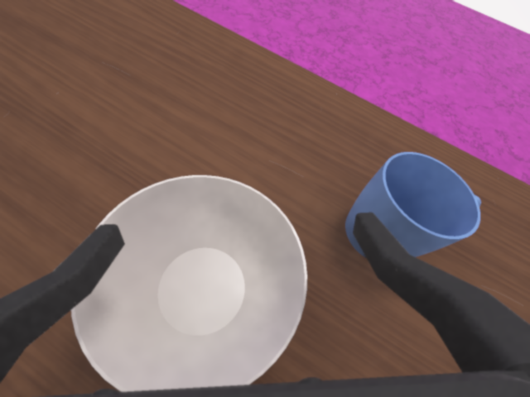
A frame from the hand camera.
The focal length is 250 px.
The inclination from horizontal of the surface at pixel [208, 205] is 64°.
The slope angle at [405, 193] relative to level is 84°.
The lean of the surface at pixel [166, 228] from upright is 32°.
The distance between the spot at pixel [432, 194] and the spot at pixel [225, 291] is 18.7 centimetres.
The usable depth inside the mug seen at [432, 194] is 6.5 centimetres.
